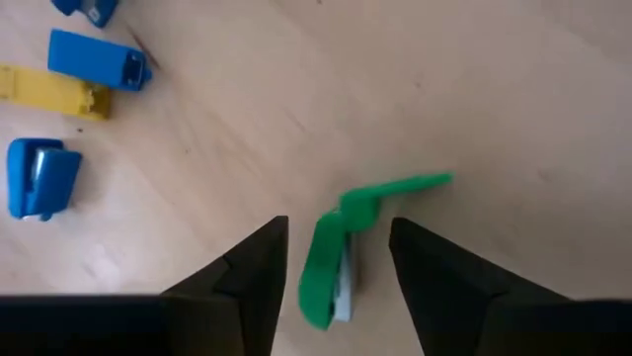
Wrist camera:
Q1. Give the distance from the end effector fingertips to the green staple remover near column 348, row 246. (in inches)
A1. 0.2 inches

